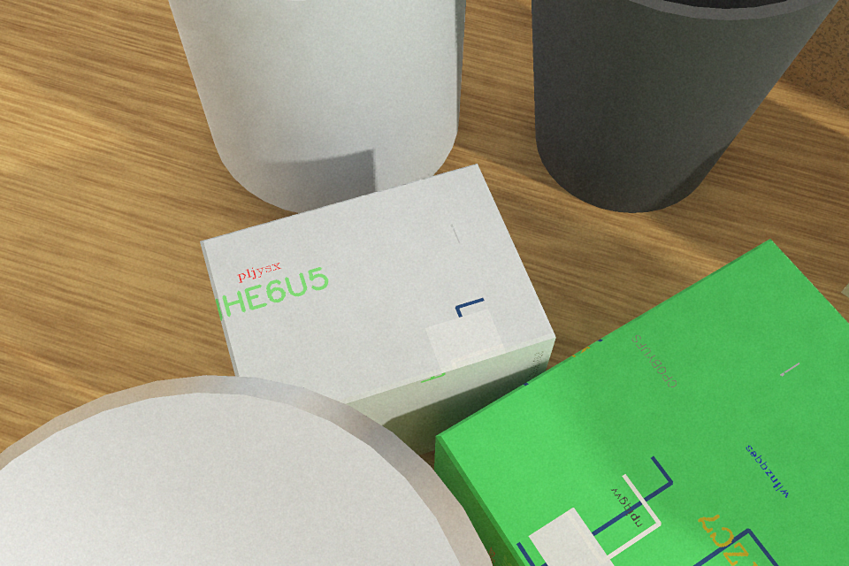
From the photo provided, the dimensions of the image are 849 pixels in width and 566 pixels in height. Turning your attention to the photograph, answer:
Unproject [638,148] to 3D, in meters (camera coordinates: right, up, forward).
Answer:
(0.052, 0.033, 0.223)

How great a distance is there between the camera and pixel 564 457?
7.21 inches

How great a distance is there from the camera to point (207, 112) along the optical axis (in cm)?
23.6

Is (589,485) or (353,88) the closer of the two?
(589,485)

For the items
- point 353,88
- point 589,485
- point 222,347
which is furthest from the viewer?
point 222,347

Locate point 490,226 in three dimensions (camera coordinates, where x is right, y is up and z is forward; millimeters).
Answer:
(14, 12, 196)

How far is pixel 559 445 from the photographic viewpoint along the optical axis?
0.184 m

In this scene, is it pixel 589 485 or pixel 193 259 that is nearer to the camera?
pixel 589 485

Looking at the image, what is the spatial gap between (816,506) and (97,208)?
7.72 inches

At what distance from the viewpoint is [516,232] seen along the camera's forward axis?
0.253m

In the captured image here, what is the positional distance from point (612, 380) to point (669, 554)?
3.6cm

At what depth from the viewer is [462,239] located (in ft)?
0.639

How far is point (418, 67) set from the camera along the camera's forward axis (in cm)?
21.0

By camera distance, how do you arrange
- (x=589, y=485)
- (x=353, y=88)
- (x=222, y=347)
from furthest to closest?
(x=222, y=347) → (x=353, y=88) → (x=589, y=485)

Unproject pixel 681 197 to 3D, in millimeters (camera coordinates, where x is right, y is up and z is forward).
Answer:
(72, 24, 255)

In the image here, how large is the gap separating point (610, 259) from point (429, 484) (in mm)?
151

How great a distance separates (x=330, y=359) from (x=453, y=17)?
86mm

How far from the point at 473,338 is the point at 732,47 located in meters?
0.079

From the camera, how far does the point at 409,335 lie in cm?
18.4

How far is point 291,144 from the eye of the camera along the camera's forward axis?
0.221 metres

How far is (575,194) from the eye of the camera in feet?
0.844

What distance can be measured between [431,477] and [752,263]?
12.2 centimetres
